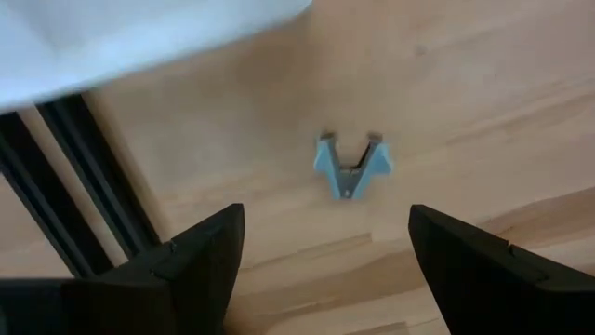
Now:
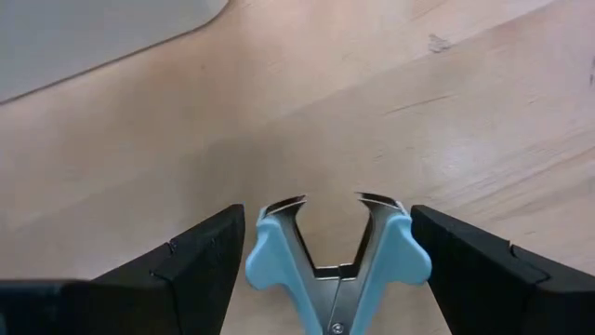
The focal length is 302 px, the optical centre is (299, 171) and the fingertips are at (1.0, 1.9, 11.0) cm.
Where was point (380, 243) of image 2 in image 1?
[371, 157]
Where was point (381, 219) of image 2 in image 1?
[373, 146]
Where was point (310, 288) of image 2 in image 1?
[336, 174]
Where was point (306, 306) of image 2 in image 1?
[333, 182]
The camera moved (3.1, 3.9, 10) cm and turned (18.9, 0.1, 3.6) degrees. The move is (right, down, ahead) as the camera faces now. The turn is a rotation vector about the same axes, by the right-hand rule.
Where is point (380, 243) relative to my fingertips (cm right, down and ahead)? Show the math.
Match in image 1: (371, 157)
Lens distortion: too large to triangulate
Estimated depth ≈ 9.4 cm
Right of the camera = (x - centre x) × depth / focal length = (380 - 299) × 9.4 / 302 = 2.5 cm
Down from the camera = (y - centre y) × depth / focal length = (243 - 171) × 9.4 / 302 = 2.2 cm
Offset = (right, down, depth) - fingertips = (2.5, 2.2, 9.4) - (1.0, 1.9, 11.0) = (1.5, 0.3, -1.6) cm
Is that point where the fingertips would close? yes
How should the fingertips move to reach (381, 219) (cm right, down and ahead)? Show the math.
Match in image 1: (373, 146)
Lens distortion: too large to triangulate
Estimated depth ≈ 9.6 cm
Right of the camera = (x - centre x) × depth / focal length = (381 - 299) × 9.6 / 302 = 2.6 cm
Down from the camera = (y - centre y) × depth / focal length = (219 - 171) × 9.6 / 302 = 1.5 cm
Offset = (right, down, depth) - fingertips = (2.6, 1.5, 9.6) - (1.0, 1.9, 11.0) = (1.6, -0.4, -1.4) cm
Is that point where the fingertips would close? yes
